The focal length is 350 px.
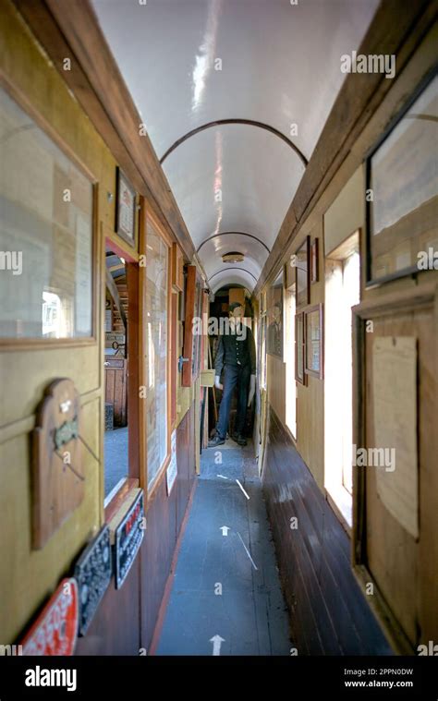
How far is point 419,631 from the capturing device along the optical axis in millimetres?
789

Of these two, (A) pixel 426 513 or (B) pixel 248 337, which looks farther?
(B) pixel 248 337

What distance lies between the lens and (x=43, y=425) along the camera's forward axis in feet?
2.56

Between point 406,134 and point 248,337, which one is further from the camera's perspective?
point 248,337

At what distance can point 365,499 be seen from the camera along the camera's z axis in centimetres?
113

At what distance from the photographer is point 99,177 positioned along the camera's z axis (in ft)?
3.86

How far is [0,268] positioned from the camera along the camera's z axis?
2.19 feet

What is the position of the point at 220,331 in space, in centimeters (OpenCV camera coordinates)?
(3, -41, 736)

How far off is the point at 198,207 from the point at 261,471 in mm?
3359

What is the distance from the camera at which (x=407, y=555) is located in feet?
2.81

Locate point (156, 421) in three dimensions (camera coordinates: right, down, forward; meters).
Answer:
(-0.36, 0.41, 2.02)

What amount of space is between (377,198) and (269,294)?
3319mm

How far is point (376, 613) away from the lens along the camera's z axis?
0.97m

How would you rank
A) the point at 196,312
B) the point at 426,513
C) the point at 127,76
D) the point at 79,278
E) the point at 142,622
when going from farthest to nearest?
the point at 196,312, the point at 142,622, the point at 127,76, the point at 79,278, the point at 426,513

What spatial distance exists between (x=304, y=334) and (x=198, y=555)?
2255 millimetres

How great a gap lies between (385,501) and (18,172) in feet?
4.01

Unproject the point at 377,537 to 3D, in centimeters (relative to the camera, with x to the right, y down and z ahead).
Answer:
(47, 56, 104)

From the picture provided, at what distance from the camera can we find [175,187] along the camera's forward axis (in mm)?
2299

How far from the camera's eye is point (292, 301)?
3.10 m

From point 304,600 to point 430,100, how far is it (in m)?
2.30

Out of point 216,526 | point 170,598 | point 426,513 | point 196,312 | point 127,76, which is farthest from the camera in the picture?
point 196,312

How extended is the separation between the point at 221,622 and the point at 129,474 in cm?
144

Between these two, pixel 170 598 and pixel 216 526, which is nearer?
pixel 170 598
